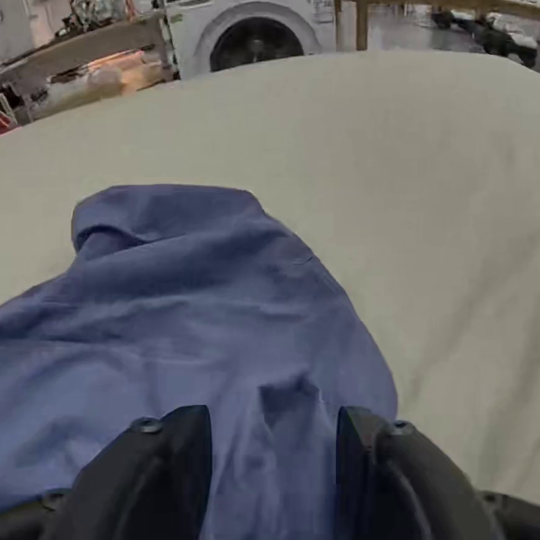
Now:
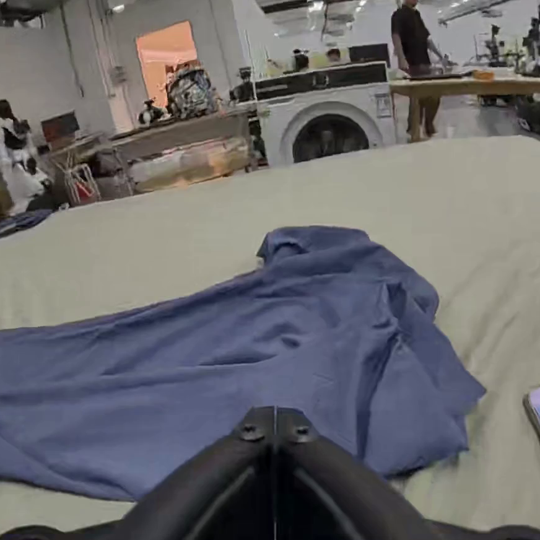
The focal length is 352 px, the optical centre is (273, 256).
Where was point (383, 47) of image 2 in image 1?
out of view
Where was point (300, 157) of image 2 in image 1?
[218, 69]
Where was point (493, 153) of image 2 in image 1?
[473, 73]
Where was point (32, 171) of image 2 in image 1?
out of view
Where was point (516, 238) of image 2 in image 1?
[535, 215]
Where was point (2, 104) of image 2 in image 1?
out of view
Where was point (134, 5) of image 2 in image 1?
out of view
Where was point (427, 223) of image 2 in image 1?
[380, 171]
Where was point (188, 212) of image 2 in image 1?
[45, 151]
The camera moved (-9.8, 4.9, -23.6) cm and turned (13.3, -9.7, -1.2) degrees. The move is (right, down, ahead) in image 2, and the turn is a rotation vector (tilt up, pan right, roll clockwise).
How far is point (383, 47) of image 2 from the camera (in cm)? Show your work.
Match in image 1: out of view, so can't triangulate
Estimated depth ~ 688.5 cm
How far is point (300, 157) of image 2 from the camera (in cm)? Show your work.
Match in image 1: (218, 69)
Lens distortion: too large to triangulate
Estimated depth ~ 158.7 cm
